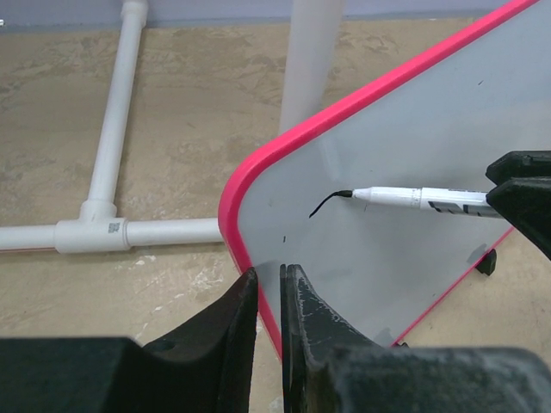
<question>Straight-line distance, pixel x=445, y=175 to pixel x=327, y=191?
(A) 9.2 cm
(B) 6.4 cm
(C) 13.3 cm
(D) 4.4 cm</question>
<answer>A</answer>
<question>distance camera pixel x=444, y=187
(A) 21.3 cm
(B) 44.7 cm</question>
<answer>A</answer>
<question>how far away is pixel x=327, y=191 from the camera in this shot
(A) 35.0 cm
(B) 10.4 cm
(C) 15.6 cm
(D) 23.4 cm</question>
<answer>C</answer>
